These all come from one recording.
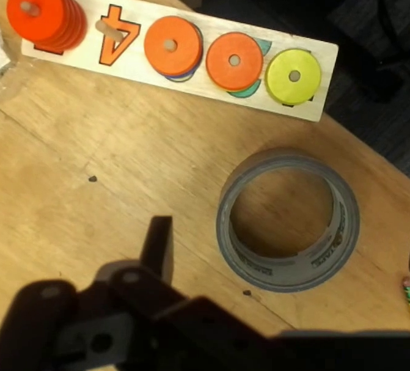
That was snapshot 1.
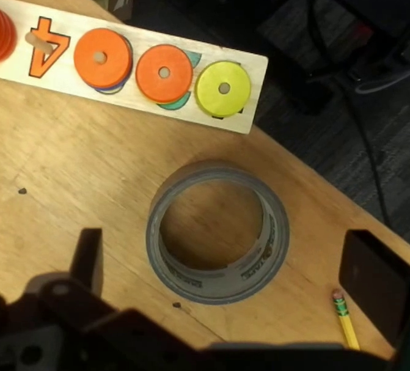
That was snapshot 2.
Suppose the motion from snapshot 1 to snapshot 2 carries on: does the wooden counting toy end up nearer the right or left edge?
Left.
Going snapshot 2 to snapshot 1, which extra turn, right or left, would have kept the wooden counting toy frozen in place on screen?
Right.
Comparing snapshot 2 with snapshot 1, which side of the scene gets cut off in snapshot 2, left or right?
Left.
